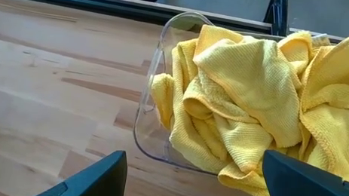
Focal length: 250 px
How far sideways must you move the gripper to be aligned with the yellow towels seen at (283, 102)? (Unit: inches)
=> right: 3.3 in
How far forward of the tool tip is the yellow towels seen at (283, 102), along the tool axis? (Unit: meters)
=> 0.109 m
